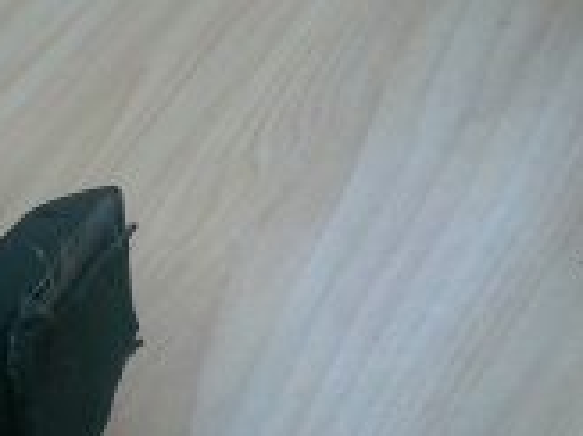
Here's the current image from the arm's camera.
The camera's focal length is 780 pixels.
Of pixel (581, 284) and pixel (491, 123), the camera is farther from pixel (491, 123).
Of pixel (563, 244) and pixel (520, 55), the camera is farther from pixel (520, 55).
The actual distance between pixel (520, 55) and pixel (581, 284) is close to 0.084 m.
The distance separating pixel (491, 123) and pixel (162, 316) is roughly 0.117 m.
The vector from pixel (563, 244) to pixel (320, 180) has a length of 0.079 m.
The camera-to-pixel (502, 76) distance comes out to 0.246 m.
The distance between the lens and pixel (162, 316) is 0.241 m.
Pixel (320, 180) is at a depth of 0.249 m.
